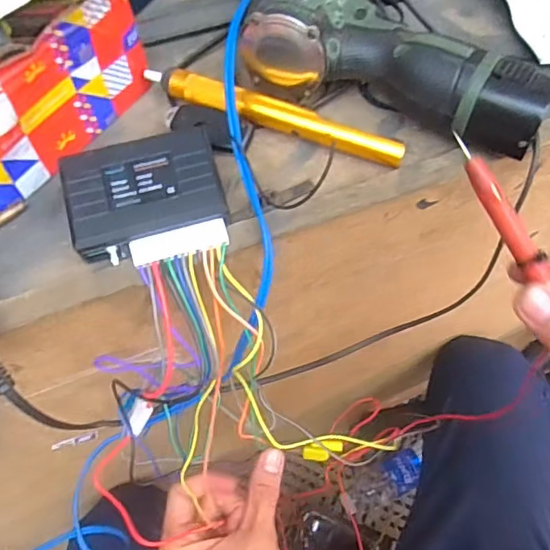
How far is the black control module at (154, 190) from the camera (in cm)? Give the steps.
Edges: (66, 219), (222, 183)
Actual size across the line of sight ≈ 9.2 cm
Size in pixels = √((222 - 66)² + (219 - 183)²) = 160 px
Focal length ≈ 520 px
Distance from the camera = focal length × actual size / size in pixels = 520 × 9.2 / 160 = 29.9 cm
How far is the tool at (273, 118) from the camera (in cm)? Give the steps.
Edges: (143, 74), (403, 154)
Actual size across the line of sight ≈ 18.1 cm
Size in pixels = √((403 - 143)² + (154 - 74)²) = 272 px
Distance from the camera = focal length × actual size / size in pixels = 520 × 18.1 / 272 = 34.6 cm
